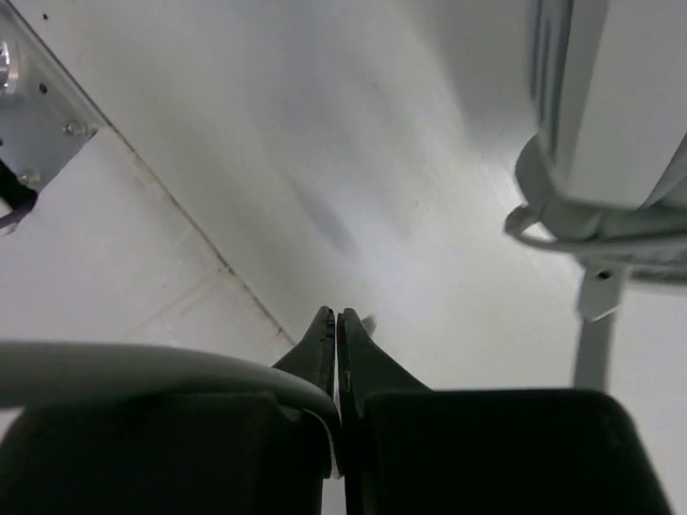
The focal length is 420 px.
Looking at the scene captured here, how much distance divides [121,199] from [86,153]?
38mm

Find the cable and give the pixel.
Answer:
(161, 371)

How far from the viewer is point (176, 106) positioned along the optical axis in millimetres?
280

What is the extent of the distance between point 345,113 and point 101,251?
0.223m

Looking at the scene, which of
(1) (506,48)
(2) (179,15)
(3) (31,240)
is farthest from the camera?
(3) (31,240)

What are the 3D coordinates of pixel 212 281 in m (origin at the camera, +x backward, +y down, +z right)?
(-0.325, 0.016, -0.105)

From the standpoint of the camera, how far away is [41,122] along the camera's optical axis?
28.8 centimetres

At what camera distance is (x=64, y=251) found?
337 millimetres

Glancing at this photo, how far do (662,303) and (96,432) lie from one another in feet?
1.058

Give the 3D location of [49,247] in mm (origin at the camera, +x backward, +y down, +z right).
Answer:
(-339, -11, -242)

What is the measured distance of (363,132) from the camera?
10.33 inches

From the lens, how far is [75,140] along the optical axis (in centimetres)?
29.0

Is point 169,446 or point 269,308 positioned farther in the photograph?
point 269,308

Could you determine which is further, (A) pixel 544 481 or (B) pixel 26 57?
(B) pixel 26 57

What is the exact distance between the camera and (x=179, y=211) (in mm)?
309

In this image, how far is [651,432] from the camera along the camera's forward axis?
0.303m

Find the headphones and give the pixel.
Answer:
(607, 97)

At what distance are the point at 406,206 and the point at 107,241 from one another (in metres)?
0.232

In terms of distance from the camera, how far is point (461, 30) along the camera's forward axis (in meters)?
0.231
